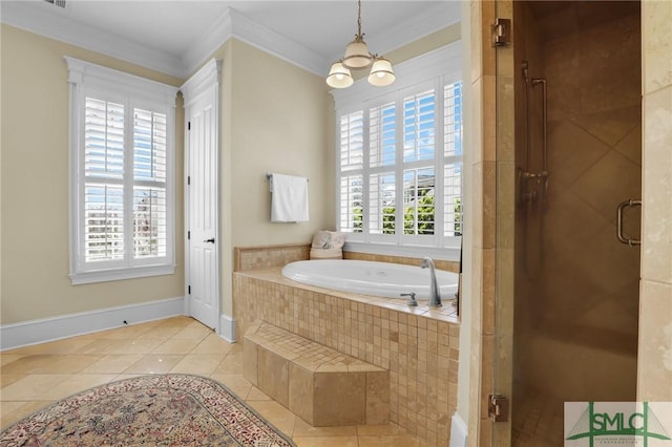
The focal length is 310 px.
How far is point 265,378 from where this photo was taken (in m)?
1.87

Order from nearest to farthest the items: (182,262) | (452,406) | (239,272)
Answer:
1. (452,406)
2. (239,272)
3. (182,262)

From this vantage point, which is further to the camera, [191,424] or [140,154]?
[140,154]

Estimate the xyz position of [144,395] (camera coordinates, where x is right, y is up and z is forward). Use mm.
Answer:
(-1129, -1012, 1822)

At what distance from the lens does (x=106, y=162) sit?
2945 millimetres

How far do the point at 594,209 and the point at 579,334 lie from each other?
2.04 feet

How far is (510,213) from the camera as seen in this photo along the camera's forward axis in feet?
3.97

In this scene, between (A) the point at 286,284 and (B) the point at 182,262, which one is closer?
(A) the point at 286,284

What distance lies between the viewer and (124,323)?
305 centimetres

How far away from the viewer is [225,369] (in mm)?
2172

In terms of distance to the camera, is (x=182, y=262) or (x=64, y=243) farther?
(x=182, y=262)

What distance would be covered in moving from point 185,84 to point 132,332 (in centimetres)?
254

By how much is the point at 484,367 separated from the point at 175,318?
3145mm

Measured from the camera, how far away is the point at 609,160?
1399 millimetres

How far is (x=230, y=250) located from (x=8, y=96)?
212 cm

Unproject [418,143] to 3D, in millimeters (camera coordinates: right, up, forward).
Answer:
(752, 733, 2822)

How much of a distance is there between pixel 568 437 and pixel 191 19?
3.78 metres

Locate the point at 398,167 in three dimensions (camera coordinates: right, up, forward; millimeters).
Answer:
(602, 541, 2980)

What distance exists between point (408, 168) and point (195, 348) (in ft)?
7.95

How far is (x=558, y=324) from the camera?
150 centimetres

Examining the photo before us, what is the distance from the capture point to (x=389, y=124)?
3.04 meters

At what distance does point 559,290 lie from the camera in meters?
1.52

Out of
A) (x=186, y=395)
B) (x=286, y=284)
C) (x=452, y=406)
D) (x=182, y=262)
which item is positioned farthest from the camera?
(x=182, y=262)
